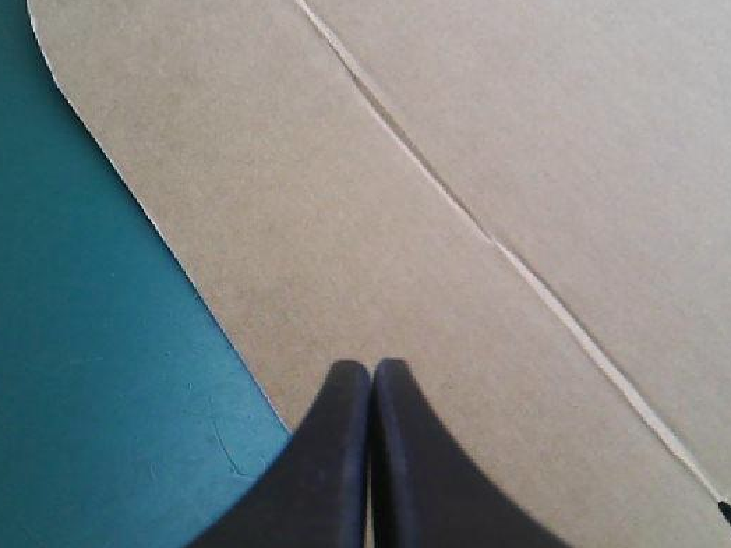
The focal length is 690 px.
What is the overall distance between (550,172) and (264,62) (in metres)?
0.132

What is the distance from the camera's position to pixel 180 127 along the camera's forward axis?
0.282m

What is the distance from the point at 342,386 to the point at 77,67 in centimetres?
24.1

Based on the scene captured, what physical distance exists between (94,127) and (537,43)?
0.197 m

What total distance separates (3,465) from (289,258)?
119mm

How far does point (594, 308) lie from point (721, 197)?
77 millimetres

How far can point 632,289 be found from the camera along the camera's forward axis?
0.276 m

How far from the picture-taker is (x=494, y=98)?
0.978 ft

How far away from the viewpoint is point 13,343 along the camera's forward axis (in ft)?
0.821

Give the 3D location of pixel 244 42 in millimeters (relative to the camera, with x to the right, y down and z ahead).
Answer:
(-53, -102, 297)

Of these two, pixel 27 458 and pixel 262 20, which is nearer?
pixel 27 458

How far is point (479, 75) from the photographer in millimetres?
301

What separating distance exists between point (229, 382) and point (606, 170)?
17.6 centimetres

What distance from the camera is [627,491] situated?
9.87 inches

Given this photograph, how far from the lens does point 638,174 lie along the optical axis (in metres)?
0.291

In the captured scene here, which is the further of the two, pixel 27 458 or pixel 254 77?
pixel 254 77

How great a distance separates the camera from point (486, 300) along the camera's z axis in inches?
10.56

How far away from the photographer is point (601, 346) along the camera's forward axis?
0.878 ft

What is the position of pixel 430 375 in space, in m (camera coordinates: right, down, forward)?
(0.024, 0.037, 0.257)

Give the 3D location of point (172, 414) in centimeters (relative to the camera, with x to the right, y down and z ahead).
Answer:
(-6.8, 4.9, 24.6)

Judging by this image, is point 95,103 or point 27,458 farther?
point 95,103
